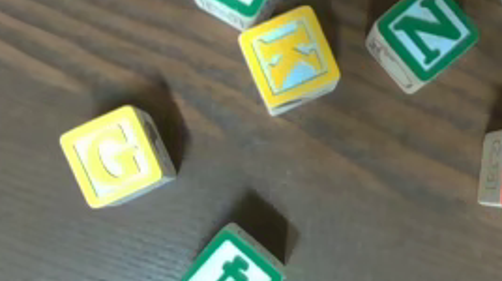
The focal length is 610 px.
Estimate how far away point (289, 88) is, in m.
0.227
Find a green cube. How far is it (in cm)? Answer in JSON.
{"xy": [233, 280], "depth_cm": 22.8}
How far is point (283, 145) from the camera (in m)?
0.257
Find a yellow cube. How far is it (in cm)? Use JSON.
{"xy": [287, 49], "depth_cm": 22.6}
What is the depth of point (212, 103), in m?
0.256
